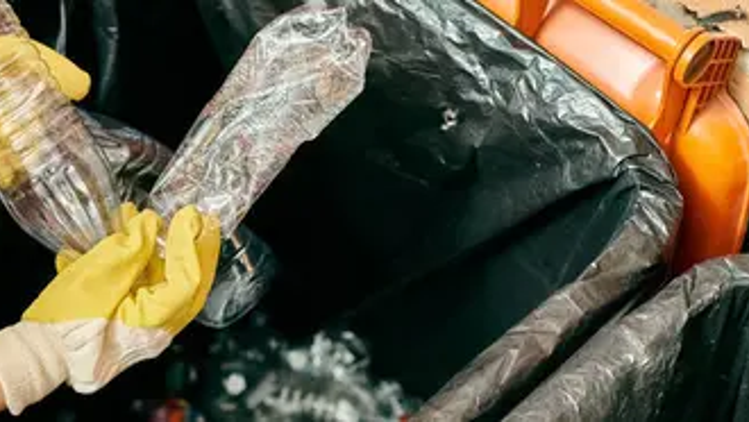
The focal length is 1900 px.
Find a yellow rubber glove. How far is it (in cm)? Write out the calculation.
Pixel: (107, 307)
Edge pixels: (1, 384), (216, 228)
Span in the image = √((216 − 1)² + (384 − 228)²) = 266 px
Real span ≈ 20.0 cm
Depth = focal length × real span / span in the image = 1900 × 20.0 / 266 = 142.9 cm
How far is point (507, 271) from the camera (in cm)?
161.9
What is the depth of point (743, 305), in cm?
137.5
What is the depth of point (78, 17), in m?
1.759
